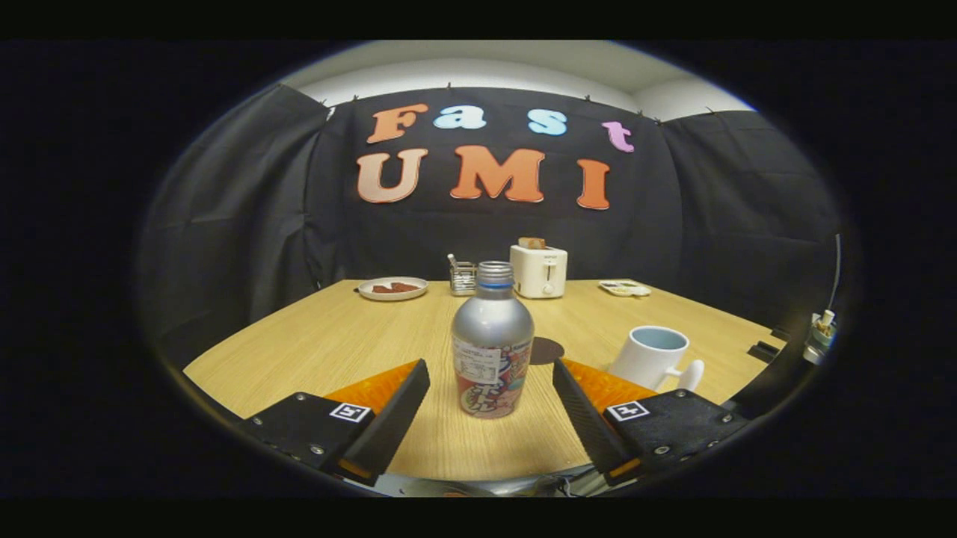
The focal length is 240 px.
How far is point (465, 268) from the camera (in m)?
0.608
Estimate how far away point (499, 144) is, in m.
0.697
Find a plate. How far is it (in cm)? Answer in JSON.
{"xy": [386, 281], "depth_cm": 68.6}
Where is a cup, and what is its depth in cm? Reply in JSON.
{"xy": [632, 365], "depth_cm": 18.3}
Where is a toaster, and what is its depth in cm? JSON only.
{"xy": [540, 264], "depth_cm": 55.3}
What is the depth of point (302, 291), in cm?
77.9
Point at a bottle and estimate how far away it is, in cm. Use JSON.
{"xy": [493, 327], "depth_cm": 16.2}
